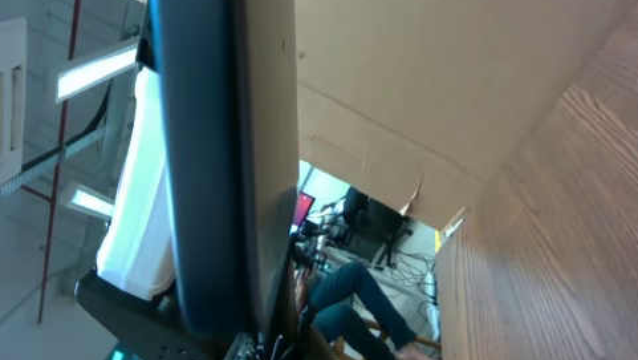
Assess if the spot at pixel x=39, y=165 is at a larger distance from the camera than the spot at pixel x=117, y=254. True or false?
true
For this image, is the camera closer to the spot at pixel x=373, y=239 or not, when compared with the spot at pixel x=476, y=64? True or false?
false
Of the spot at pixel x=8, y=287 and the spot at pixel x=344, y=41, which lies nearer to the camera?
the spot at pixel x=344, y=41
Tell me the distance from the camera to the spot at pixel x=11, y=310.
14.4 ft
